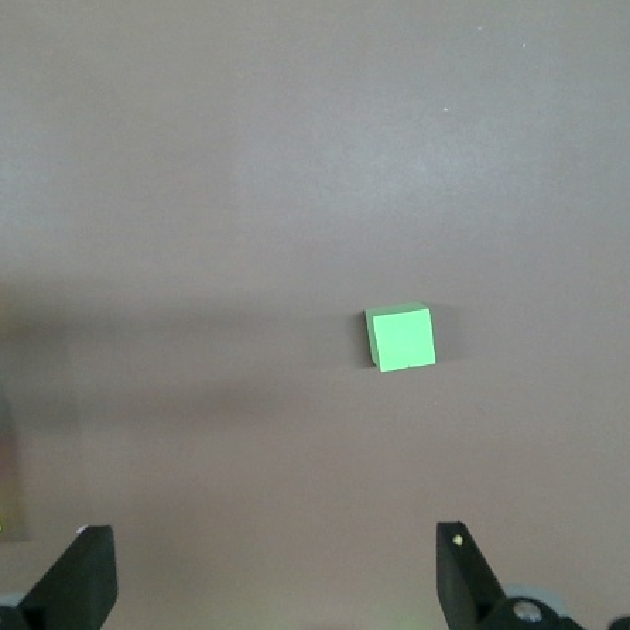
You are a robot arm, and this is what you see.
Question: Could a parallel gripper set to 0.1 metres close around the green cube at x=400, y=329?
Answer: Yes.

